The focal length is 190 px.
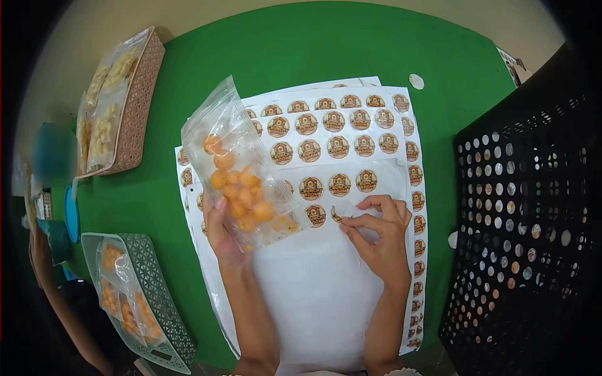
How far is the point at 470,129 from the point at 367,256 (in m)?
0.254

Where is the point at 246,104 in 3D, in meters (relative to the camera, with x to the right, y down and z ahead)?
(-0.090, -0.118, 0.266)

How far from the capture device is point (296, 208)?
26.1cm

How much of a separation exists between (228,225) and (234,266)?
0.052 meters

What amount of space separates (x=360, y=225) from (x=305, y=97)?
193mm

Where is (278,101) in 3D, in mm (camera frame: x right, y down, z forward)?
(-40, -118, 264)

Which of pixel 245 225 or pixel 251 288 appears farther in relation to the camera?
pixel 251 288

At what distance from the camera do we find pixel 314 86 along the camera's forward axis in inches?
10.49

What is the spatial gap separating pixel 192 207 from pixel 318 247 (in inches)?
7.72

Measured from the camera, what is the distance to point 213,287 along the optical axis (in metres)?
0.251

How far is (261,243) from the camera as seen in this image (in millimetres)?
187

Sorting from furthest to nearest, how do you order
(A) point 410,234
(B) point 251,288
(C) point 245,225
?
(A) point 410,234
(B) point 251,288
(C) point 245,225

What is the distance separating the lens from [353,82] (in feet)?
0.878

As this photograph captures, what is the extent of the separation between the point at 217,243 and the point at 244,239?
0.030 metres

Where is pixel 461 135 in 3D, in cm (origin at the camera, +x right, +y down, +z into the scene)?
(26.3, -7.9, 24.0)

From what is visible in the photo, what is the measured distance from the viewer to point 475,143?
0.193m

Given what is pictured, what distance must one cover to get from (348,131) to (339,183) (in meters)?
0.075

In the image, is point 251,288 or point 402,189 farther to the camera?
point 402,189

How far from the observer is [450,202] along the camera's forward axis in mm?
261

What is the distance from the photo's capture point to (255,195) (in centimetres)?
17.1

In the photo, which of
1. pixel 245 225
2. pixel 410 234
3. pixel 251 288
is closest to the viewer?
pixel 245 225

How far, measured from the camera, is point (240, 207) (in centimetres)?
17.4

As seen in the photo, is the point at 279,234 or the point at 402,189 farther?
the point at 402,189
